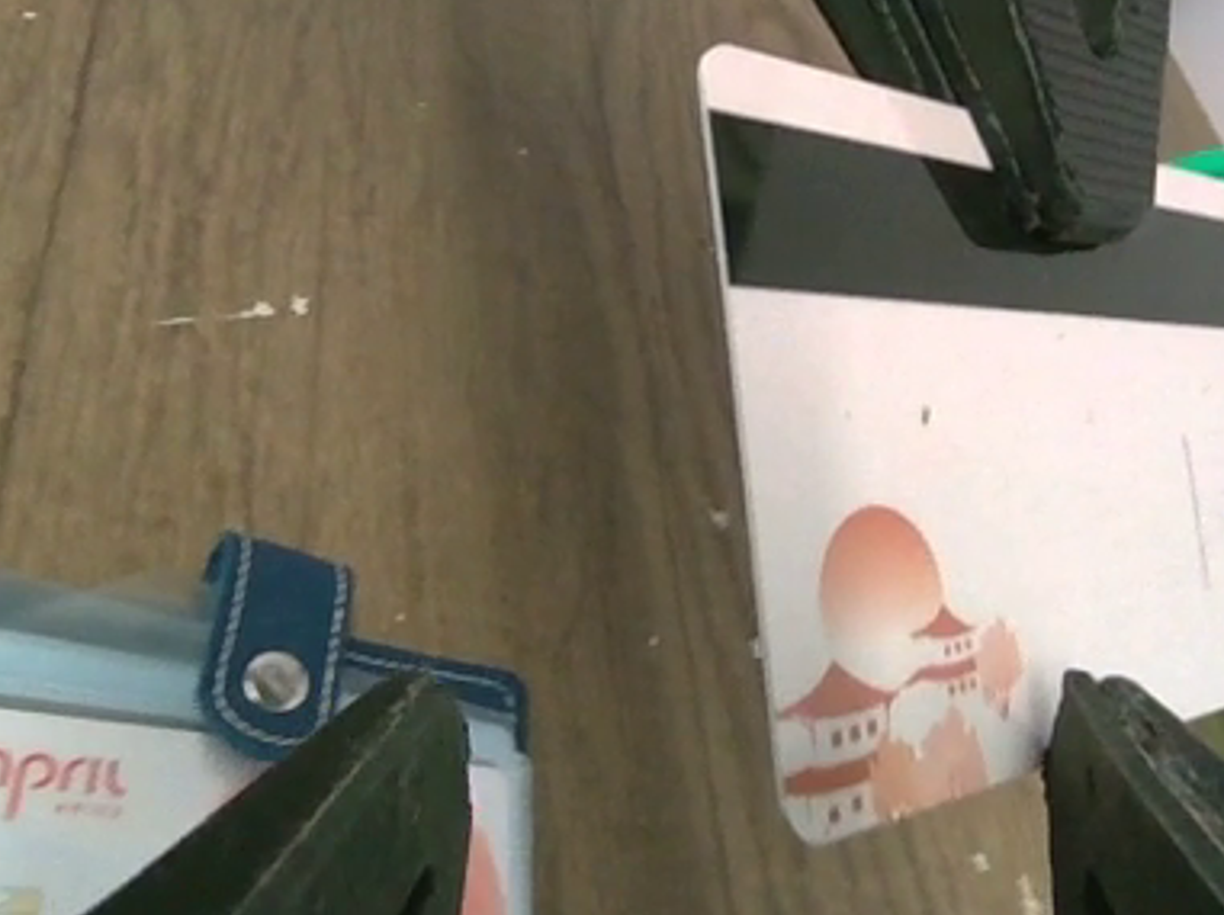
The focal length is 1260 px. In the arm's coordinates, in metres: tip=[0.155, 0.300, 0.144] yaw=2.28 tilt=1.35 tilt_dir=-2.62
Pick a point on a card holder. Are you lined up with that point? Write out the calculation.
Card holder: at (49, 730)
Going straight down, the gripper lands at: (759, 750)
Gap right in the image ≈ -0.031 m
Gap up in the image ≈ 0.040 m
Image right, in the arm's axes = (cos(yaw), sin(yaw)) = (cos(2.28), sin(2.28)) = (-0.651, 0.759)
Image up, in the arm's axes = (-sin(yaw), cos(yaw)) = (-0.759, -0.651)
Move = gap right * image right + gap up * image up = -0.031 * (-0.651, 0.759) + 0.040 * (-0.759, -0.651) = (-0.010, -0.050) m
New position = tip + move = (0.155, 0.300) + (-0.010, -0.050) = (0.145, 0.250) m
Length of the move = sqrt((-0.010)^2 + (-0.050)^2) = 0.051 m
Lined up (within 0.02 m)? 0.051 >= 0.02, so no
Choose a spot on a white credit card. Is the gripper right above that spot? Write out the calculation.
White credit card: at (1026, 467)
Going straight down, the gripper lands at: (759, 750)
Gap right in the image ≈ 0.009 m
Gap up in the image ≈ 0.018 m
Image right, in the arm's axes = (cos(yaw), sin(yaw)) = (cos(2.28), sin(2.28)) = (-0.651, 0.759)
Image up, in the arm's axes = (-sin(yaw), cos(yaw)) = (-0.759, -0.651)
Move = gap right * image right + gap up * image up = 0.009 * (-0.651, 0.759) + 0.018 * (-0.759, -0.651) = (-0.020, -0.005) m
New position = tip + move = (0.155, 0.300) + (-0.020, -0.005) = (0.135, 0.295) m
Length of the move = sqrt((-0.020)^2 + (-0.005)^2) = 0.021 m
Lined up (within 0.02 m)? 0.021 >= 0.02, so no
